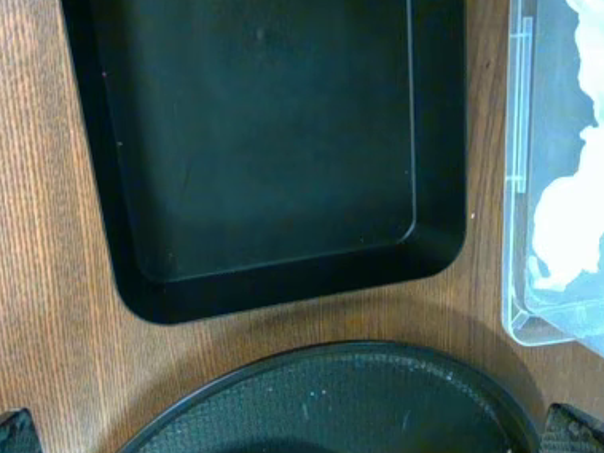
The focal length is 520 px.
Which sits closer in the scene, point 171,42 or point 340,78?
point 171,42

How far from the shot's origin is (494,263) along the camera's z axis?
1.151ft

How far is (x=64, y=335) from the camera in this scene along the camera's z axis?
0.28m

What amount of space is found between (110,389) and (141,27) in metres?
0.20

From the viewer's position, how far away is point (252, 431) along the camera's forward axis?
0.32 m

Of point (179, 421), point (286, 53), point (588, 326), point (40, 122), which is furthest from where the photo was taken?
point (588, 326)

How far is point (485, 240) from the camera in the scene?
34.5 cm

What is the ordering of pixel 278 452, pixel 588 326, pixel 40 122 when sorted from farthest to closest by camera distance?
pixel 588 326 > pixel 278 452 > pixel 40 122

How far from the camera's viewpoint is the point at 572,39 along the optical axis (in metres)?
0.32

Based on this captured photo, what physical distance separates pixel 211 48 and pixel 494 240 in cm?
21.6

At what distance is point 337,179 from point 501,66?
0.410ft

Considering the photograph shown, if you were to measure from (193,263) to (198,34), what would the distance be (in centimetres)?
12.2

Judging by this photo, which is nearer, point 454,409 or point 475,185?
point 475,185

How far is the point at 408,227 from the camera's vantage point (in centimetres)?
32.5

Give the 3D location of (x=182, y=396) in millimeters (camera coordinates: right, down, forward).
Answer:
(-72, 103, 307)

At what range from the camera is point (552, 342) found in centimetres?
36.6

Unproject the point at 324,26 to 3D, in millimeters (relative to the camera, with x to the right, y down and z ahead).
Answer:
(12, -108, 287)

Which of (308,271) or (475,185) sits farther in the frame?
(475,185)

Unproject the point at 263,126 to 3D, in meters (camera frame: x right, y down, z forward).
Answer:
(-0.021, -0.054, 0.288)

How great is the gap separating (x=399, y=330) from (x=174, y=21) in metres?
0.23

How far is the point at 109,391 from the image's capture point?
0.29 metres

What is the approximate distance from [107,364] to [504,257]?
0.858ft

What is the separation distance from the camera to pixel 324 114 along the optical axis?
29.6 centimetres
